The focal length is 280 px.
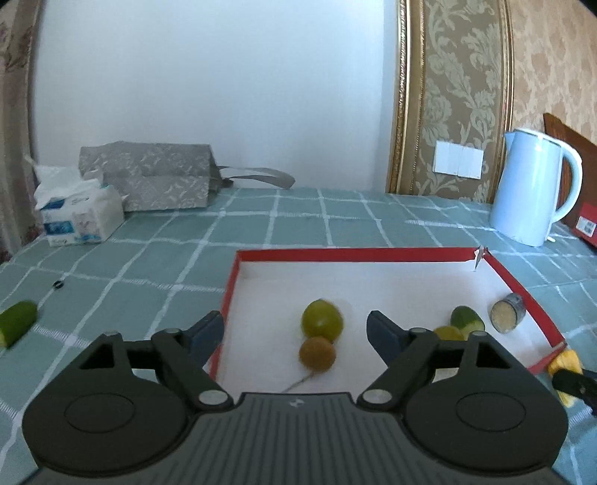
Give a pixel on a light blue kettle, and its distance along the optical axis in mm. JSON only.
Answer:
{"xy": [530, 190], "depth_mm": 402}

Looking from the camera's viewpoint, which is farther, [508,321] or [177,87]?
[177,87]

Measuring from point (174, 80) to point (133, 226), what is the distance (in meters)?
0.483

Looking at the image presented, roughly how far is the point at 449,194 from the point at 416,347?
0.764 m

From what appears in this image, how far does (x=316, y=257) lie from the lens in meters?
0.309

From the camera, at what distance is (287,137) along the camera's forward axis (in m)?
0.716

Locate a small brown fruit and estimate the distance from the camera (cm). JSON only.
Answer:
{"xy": [317, 353], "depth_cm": 19.0}

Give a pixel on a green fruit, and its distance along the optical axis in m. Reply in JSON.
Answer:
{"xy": [322, 318], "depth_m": 0.210}

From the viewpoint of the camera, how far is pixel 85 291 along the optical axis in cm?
26.0

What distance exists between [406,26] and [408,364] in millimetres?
760

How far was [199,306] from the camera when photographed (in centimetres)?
26.3

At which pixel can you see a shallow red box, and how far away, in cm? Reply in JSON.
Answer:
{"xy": [336, 254], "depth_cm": 31.0}

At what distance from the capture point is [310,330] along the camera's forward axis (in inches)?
8.30

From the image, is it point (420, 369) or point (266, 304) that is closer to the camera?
point (420, 369)

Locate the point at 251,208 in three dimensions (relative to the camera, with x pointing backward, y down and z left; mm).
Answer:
(-497, -72, 81)

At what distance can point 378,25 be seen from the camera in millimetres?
566

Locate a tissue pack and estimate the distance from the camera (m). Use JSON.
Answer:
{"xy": [80, 211], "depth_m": 0.331}

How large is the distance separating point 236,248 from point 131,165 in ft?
0.935

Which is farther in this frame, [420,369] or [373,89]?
[373,89]

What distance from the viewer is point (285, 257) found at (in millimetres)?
305

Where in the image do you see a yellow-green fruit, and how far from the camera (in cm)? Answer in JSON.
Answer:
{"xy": [449, 332], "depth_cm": 19.2}

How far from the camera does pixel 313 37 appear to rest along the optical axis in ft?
1.934

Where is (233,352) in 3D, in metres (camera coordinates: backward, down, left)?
(-0.212, 0.084, 0.051)
